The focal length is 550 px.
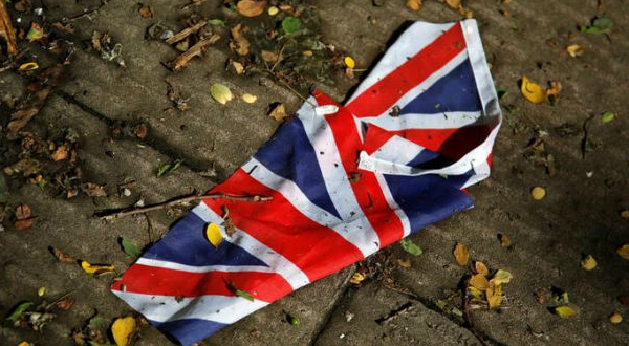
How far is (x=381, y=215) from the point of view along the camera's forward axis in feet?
8.56

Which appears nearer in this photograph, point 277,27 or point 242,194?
point 242,194

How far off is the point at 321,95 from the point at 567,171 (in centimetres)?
141

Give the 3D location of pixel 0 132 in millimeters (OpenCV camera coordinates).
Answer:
(-1485, -191, 2585)

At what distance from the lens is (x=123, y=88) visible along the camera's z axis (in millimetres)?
2806

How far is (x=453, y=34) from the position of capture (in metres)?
3.19

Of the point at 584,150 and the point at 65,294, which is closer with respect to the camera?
the point at 65,294

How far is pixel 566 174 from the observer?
2987 mm

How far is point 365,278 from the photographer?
8.50 feet

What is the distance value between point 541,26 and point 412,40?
92 centimetres

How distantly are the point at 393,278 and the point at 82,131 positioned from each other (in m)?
1.67

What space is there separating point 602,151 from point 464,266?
114 cm

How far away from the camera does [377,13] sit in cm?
328

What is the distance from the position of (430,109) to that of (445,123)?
109mm

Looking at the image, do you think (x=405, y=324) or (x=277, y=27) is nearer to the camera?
(x=405, y=324)

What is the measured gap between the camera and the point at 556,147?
3.05 m

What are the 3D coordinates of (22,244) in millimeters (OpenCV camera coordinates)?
(-1284, 316, 2404)

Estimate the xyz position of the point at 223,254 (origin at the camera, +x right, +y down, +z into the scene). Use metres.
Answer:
(-0.41, 0.37, 2.47)

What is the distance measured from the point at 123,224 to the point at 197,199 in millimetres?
352

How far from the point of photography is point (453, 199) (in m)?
2.67

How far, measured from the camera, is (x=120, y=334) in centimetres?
228
